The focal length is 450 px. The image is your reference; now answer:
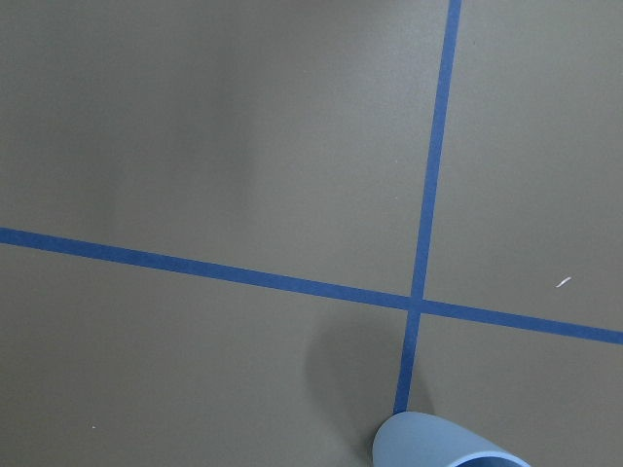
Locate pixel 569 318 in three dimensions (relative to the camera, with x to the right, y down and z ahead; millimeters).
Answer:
(204, 65, 358)

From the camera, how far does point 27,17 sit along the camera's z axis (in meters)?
0.304

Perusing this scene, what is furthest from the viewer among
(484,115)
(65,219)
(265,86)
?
(484,115)

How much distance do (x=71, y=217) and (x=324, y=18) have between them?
0.754 ft

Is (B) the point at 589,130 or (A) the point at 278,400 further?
(B) the point at 589,130

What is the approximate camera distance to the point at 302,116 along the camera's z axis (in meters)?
0.332

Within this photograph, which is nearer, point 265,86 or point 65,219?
point 65,219

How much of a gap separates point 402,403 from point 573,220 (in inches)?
7.88

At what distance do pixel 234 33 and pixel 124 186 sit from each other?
0.135m

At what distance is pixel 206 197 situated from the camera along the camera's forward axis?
0.317m

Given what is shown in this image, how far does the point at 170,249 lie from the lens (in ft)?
1.021

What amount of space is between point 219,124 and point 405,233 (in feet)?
0.517

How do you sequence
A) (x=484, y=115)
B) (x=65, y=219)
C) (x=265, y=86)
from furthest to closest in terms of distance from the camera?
(x=484, y=115) → (x=265, y=86) → (x=65, y=219)

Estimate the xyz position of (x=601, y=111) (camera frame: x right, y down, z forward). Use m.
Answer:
(0.239, -0.103, 0.373)

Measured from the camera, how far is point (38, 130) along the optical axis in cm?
30.2

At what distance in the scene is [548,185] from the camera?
361 mm

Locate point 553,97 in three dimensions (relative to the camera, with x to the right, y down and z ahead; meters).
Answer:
(0.196, -0.112, 0.367)

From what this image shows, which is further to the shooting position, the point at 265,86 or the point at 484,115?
the point at 484,115

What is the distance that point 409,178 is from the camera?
343mm

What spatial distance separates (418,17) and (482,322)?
241 mm

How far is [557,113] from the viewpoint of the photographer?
36.7 centimetres

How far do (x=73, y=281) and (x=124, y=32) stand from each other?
0.573 feet

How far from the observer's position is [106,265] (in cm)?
30.4
